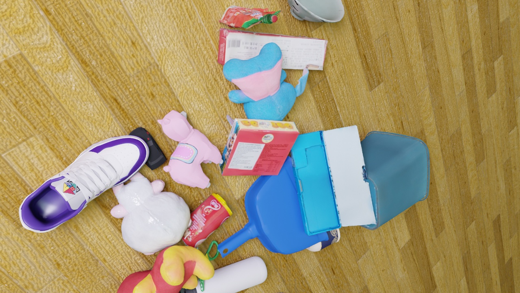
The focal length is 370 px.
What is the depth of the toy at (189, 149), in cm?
76.4
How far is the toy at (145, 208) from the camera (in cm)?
74.7
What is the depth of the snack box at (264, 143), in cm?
83.1
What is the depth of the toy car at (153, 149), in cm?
74.2
